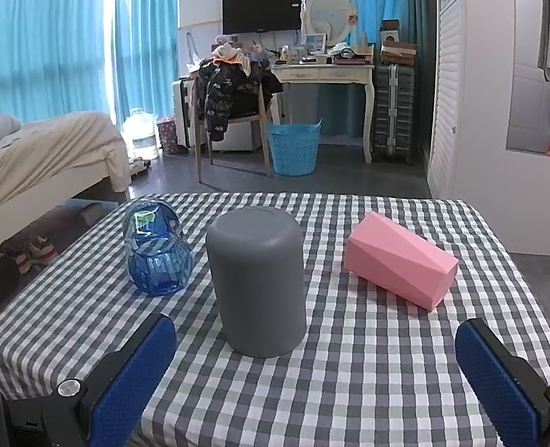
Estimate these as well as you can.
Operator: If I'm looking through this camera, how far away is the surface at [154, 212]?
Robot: About 0.36 meters
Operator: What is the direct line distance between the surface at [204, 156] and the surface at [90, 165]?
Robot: About 1.29 meters
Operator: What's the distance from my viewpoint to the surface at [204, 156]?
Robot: About 2.74 meters
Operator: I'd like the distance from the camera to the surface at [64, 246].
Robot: About 1.49 meters
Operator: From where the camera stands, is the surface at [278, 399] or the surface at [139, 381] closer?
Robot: The surface at [139, 381]
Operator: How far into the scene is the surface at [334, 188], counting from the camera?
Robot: About 1.98 meters
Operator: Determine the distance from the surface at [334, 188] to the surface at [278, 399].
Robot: About 1.83 meters
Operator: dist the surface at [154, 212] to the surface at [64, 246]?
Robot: About 1.49 meters
